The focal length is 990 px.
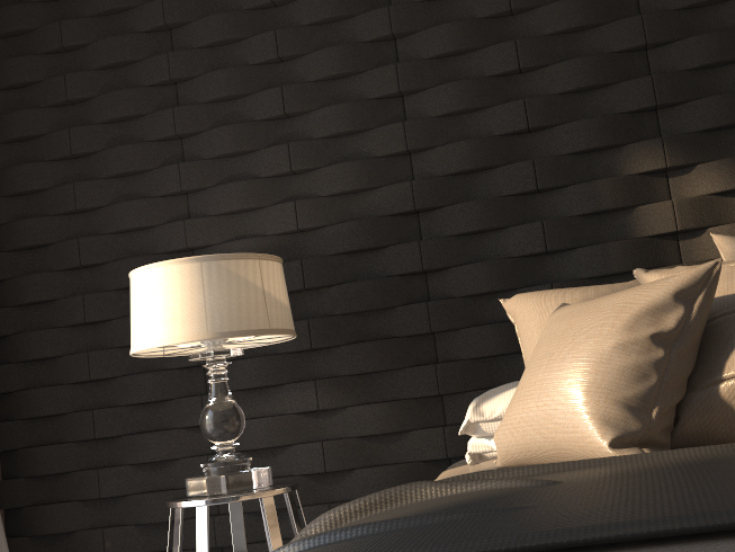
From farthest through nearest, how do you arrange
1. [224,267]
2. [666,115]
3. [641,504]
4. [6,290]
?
[6,290], [666,115], [224,267], [641,504]

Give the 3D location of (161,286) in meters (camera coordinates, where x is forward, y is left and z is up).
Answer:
(2.65, 0.55, -0.03)

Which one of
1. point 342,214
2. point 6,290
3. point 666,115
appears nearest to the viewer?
point 666,115

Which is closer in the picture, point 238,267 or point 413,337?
point 238,267

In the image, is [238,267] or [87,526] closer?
[238,267]

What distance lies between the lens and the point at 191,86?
137 inches

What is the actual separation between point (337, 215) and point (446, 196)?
0.37m

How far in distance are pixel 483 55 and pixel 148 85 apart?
119 cm

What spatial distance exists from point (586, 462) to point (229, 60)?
2231mm

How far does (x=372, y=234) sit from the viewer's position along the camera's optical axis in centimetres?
323

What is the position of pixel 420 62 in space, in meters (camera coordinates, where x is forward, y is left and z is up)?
(3.26, -0.18, 0.70)

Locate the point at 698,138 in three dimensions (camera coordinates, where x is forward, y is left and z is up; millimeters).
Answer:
(3014, -1021, 425)

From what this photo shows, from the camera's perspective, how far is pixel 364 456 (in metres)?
3.19

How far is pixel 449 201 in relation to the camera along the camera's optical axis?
319cm

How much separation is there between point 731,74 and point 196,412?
203cm

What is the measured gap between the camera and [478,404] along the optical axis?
105 inches

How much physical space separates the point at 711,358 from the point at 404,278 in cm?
136

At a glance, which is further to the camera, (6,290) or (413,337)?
(6,290)

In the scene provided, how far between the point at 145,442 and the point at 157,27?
4.72ft

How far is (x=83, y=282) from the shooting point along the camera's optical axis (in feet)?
11.5

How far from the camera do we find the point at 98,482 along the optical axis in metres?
3.39

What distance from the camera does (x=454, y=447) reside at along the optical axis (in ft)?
10.2

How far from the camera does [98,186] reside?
351cm
